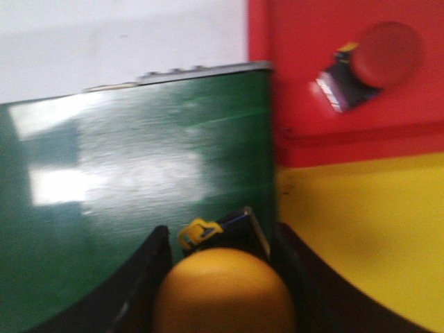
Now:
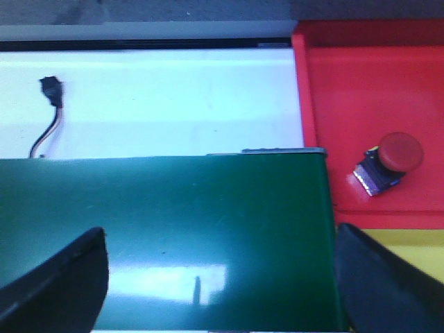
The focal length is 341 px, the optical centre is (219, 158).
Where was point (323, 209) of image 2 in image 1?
[260, 157]
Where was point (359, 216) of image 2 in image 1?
[316, 148]
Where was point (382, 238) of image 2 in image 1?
[348, 170]
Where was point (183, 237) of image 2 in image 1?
[65, 221]
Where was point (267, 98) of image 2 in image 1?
out of view
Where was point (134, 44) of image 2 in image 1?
out of view
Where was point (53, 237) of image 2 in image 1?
out of view
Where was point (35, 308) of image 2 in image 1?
on the gripper
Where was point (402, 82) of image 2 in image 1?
out of view
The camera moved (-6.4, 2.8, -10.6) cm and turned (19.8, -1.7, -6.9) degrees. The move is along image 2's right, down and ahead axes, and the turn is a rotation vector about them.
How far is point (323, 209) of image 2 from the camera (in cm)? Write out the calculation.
In image 1: (260, 157)
Lens distortion: small
Corrected for the turn = (260, 157) rotated by (-19.8, 1.7, 6.9) degrees = (266, 286)
Shift in y = 286 - 209 = 77 px
Pixels from centre = 286 - 158 = 128 px
Depth = (focal length × move down - pixels from centre × move ahead) / shift = (341 × 2.8 - 128 × (-10.6)) / 77 = (954.8 - (-1356.8)) / 77 = 2311.6 / 77 = 30.0 cm
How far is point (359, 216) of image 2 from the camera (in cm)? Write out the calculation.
In image 1: (316, 148)
Lens distortion: small
Corrected for the turn = (316, 148) rotated by (-19.8, 1.7, 6.9) degrees = (326, 283)
Shift in y = 283 - 216 = 67 px
Pixels from centre = 283 - 158 = 125 px
Depth = (focal length × move down - pixels from centre × move ahead) / shift = (341 × 2.8 - 125 × (-10.6)) / 67 = (954.8 - (-1325)) / 67 = 2279.8 / 67 = 34.0 cm
